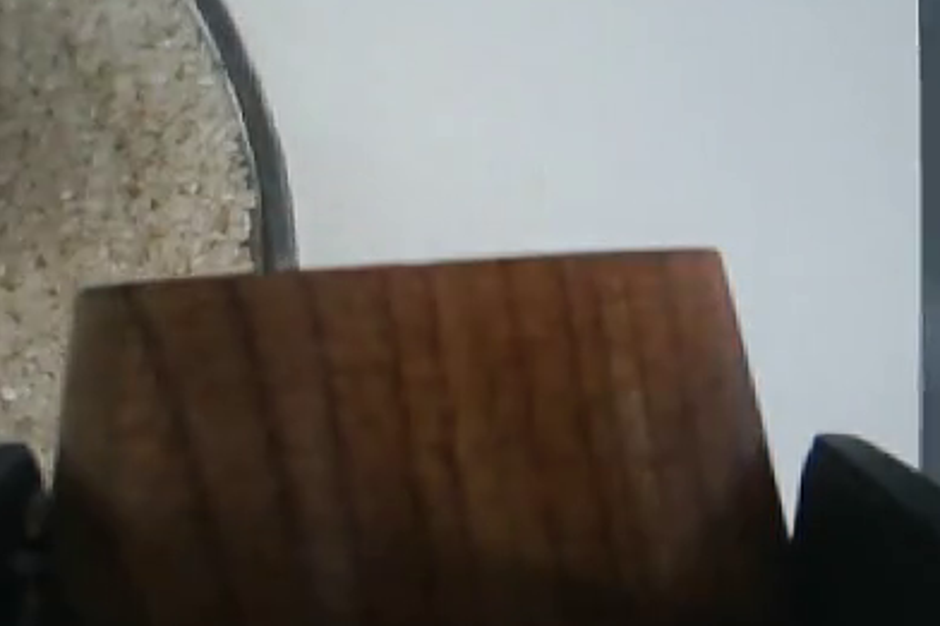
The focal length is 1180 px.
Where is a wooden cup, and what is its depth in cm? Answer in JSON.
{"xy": [418, 603], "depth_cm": 8.3}
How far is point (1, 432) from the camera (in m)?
0.224
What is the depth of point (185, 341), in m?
0.091
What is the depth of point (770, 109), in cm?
41.4
